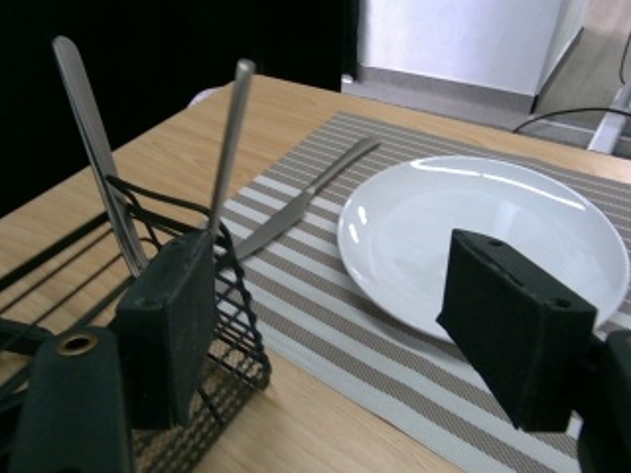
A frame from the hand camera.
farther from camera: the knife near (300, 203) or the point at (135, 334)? knife near (300, 203)
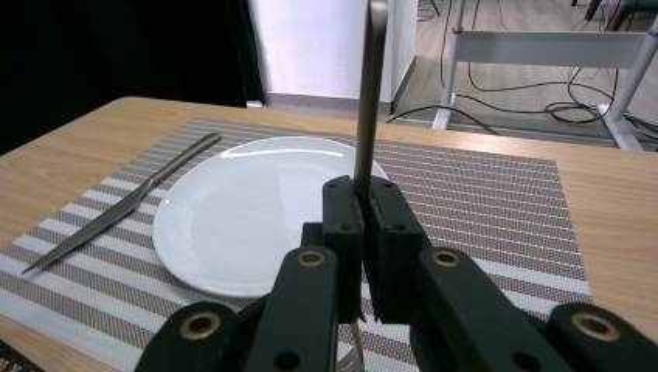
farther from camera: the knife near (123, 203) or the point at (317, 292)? knife near (123, 203)
